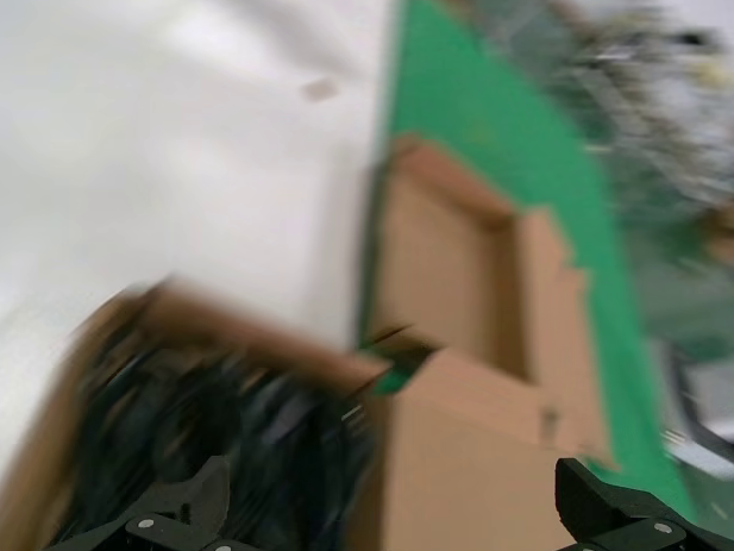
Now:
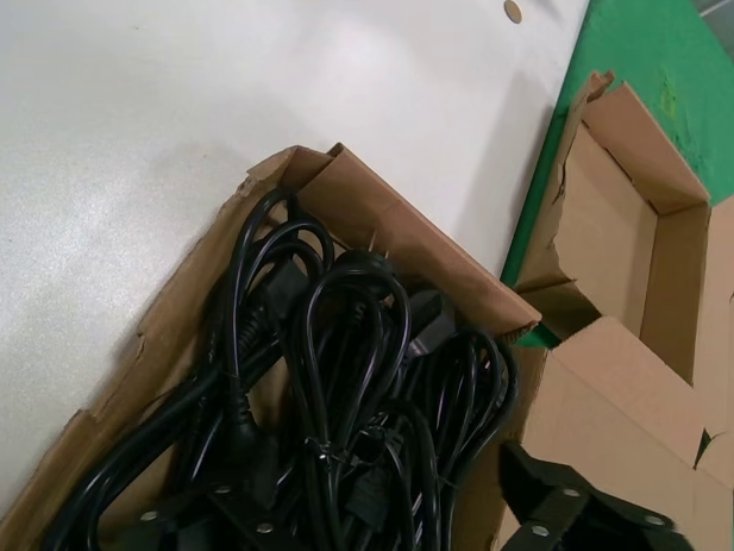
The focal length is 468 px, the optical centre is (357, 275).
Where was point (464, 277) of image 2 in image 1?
[308, 357]
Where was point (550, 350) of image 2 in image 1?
[401, 394]
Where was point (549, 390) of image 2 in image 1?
[405, 429]
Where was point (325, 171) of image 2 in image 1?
[156, 305]
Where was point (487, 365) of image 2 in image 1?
[345, 427]
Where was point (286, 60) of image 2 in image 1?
[106, 195]
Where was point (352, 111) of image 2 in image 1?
[182, 224]
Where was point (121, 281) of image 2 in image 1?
out of view
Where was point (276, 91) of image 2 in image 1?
[102, 227]
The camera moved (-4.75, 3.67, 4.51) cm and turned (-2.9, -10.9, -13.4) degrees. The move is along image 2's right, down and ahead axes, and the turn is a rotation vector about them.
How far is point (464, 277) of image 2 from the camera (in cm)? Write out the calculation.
In image 1: (308, 357)
Lens distortion: small
Without the rotation = (308, 357) rotated by (2.9, 10.9, 13.4) degrees = (382, 329)
Shift in x = 382 - 464 = -82 px
Pixels from centre = 382 - 357 = 25 px
Depth = (focal length * move right - pixels from centre * move ahead) / shift = (468 * (-4.75) - 25 * 4.51) / (-82) = (-2223 - 112.75) / (-82) = -2335.75 / (-82) = 28.5 cm
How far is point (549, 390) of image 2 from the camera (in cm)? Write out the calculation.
In image 1: (405, 429)
Lens distortion: small
Without the rotation = (405, 429) rotated by (2.9, 10.9, 13.4) degrees = (460, 425)
Shift in x = 460 - 549 = -89 px
Pixels from centre = 460 - 357 = 103 px
Depth = (focal length * move right - pixels from centre * move ahead) / shift = (468 * (-4.75) - 103 * 4.51) / (-89) = (-2223 - 464.53) / (-89) = -2687.53 / (-89) = 30.2 cm
